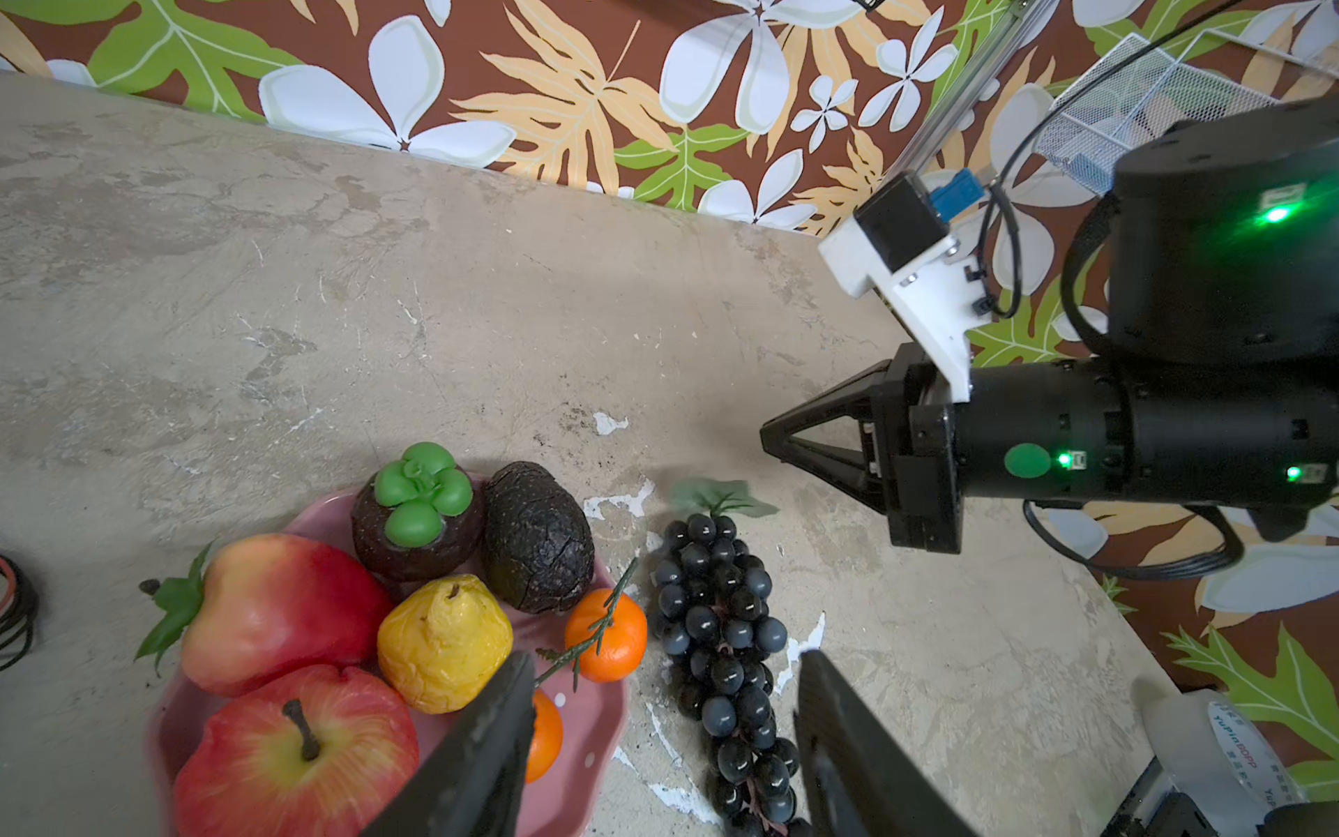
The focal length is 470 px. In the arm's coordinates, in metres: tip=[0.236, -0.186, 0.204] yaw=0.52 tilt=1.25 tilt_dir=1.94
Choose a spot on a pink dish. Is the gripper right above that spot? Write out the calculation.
Pink dish: pixel (560, 797)
Going straight down, the gripper lands at: (502, 793)
Offset right in the picture ≈ 0.026 m
Offset up in the picture ≈ -0.001 m
Picture right, in the arm's axes = (cos(yaw), sin(yaw)) = (cos(0.52), sin(0.52)) = (0.868, 0.497)
Picture up, in the arm's axes = (-sin(yaw), cos(yaw)) = (-0.497, 0.868)
Move = offset right * picture right + offset up * picture up = 0.026 * (0.868, 0.497) + (-0.001) * (-0.497, 0.868) = (0.023, 0.012) m
Goal = tip + move = (0.236, -0.186) + (0.023, 0.012) = (0.259, -0.174) m
Length of the move = sqrt(0.023^2 + 0.012^2) = 0.026 m
Lined up (within 0.02 m)? 0.026 >= 0.02, so no
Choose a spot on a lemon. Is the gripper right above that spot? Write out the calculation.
Lemon: pixel (443, 637)
Going straight down, the gripper lands at: (502, 793)
Offset right in the picture ≈ -0.044 m
Offset up in the picture ≈ 0.042 m
Picture right, in the arm's axes = (cos(yaw), sin(yaw)) = (cos(0.52), sin(0.52)) = (0.868, 0.497)
Picture up, in the arm's axes = (-sin(yaw), cos(yaw)) = (-0.497, 0.868)
Move = offset right * picture right + offset up * picture up = -0.044 * (0.868, 0.497) + 0.042 * (-0.497, 0.868) = (-0.059, 0.015) m
Goal = tip + move = (0.236, -0.186) + (-0.059, 0.015) = (0.177, -0.171) m
Length of the move = sqrt((-0.059)^2 + 0.015^2) = 0.061 m
Lined up (within 0.02 m)? 0.061 >= 0.02, so no
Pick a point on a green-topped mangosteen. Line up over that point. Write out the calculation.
Green-topped mangosteen: pixel (415, 510)
Going straight down, the gripper lands at: (502, 793)
Offset right in the picture ≈ -0.071 m
Offset up in the picture ≈ 0.089 m
Picture right, in the arm's axes = (cos(yaw), sin(yaw)) = (cos(0.52), sin(0.52)) = (0.868, 0.497)
Picture up, in the arm's axes = (-sin(yaw), cos(yaw)) = (-0.497, 0.868)
Move = offset right * picture right + offset up * picture up = -0.071 * (0.868, 0.497) + 0.089 * (-0.497, 0.868) = (-0.106, 0.042) m
Goal = tip + move = (0.236, -0.186) + (-0.106, 0.042) = (0.130, -0.144) m
Length of the move = sqrt((-0.106)^2 + 0.042^2) = 0.114 m
Already lined up (within 0.02 m)? 0.114 >= 0.02, so no
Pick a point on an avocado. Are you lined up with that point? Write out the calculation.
Avocado: pixel (537, 530)
Going straight down, the gripper lands at: (502, 793)
Offset right in the picture ≈ -0.016 m, ignoring height (the point only appears right of the landing spot because of the viewpoint)
Offset up in the picture ≈ 0.093 m
Picture right, in the arm's axes = (cos(yaw), sin(yaw)) = (cos(0.52), sin(0.52)) = (0.868, 0.497)
Picture up, in the arm's axes = (-sin(yaw), cos(yaw)) = (-0.497, 0.868)
Move = offset right * picture right + offset up * picture up = -0.016 * (0.868, 0.497) + 0.093 * (-0.497, 0.868) = (-0.060, 0.073) m
Goal = tip + move = (0.236, -0.186) + (-0.060, 0.073) = (0.176, -0.113) m
Length of the move = sqrt((-0.060)^2 + 0.073^2) = 0.094 m
Lined up (within 0.02 m)? 0.094 >= 0.02, so no
